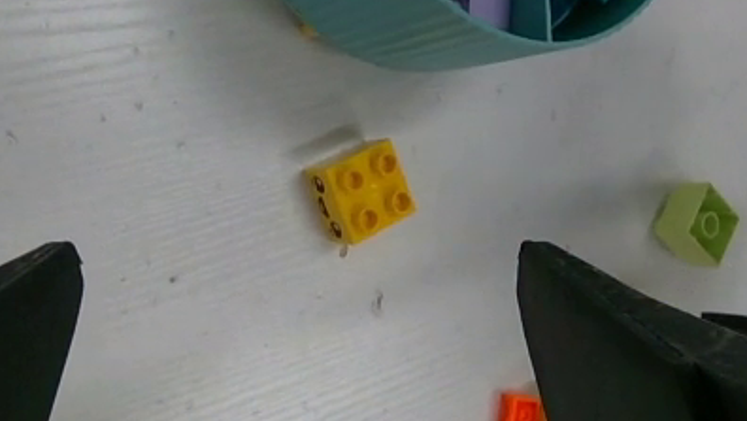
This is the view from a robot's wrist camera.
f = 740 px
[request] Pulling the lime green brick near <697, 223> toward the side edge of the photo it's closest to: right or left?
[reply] Right.
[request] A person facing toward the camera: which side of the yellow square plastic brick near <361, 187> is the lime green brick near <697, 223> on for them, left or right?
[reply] Left.
